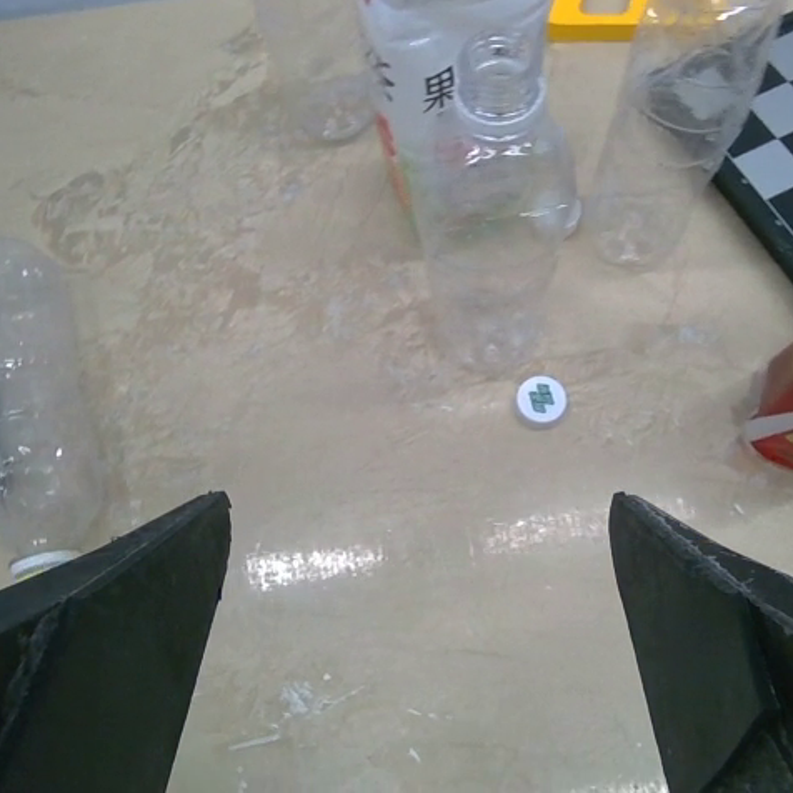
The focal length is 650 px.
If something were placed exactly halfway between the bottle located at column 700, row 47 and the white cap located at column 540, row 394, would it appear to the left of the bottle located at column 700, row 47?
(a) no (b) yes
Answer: (b)
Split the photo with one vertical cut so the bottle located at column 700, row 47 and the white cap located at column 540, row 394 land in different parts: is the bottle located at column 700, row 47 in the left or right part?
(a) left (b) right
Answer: (b)
